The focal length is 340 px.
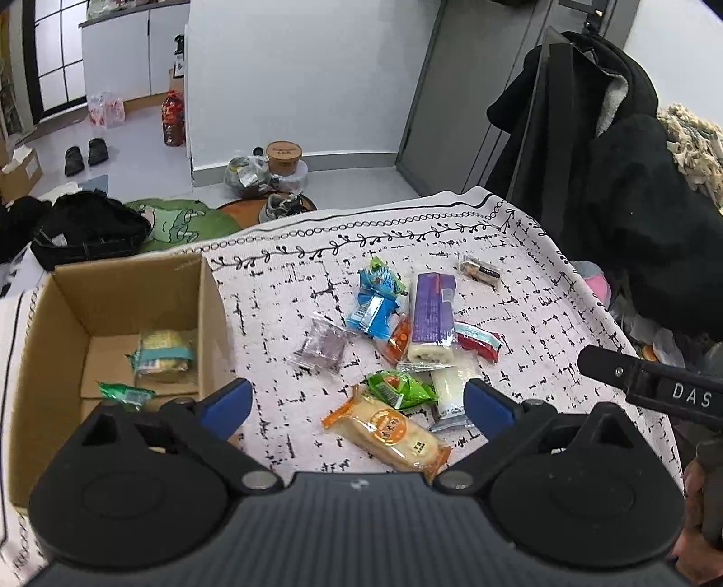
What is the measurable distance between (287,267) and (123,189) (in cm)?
122.8

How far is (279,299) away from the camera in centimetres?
33.7

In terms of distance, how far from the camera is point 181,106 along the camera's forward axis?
117.1cm

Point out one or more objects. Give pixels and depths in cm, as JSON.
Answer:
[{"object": "pale yellow wrapped snack", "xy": [165, 357], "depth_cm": 24.6}, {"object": "green packet", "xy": [124, 393], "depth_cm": 20.7}]

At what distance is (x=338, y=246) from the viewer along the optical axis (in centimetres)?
38.7

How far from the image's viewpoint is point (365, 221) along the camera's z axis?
1.377 ft

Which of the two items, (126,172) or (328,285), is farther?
(126,172)

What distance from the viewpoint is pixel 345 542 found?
4.4cm

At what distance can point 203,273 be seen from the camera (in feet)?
0.741

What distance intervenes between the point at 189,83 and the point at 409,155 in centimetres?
96.6

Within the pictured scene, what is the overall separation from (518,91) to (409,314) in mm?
536

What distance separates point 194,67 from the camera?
83.5 cm

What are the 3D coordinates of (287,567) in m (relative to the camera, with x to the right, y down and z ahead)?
(-0.011, 0.040, 0.038)

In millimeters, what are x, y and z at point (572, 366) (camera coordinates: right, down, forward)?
(246, 76, 324)

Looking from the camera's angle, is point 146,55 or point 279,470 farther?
point 146,55

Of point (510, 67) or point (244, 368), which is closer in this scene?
point (244, 368)

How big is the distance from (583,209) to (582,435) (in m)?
0.426

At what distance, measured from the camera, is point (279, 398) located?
0.271 metres
